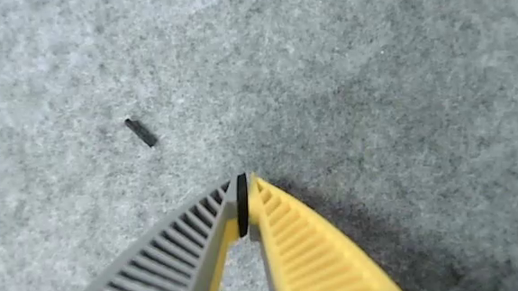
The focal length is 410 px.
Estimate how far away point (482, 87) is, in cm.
12.6
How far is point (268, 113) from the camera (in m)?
0.136
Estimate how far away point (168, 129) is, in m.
0.141
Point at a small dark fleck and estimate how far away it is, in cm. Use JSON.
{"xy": [140, 132], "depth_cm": 14.2}
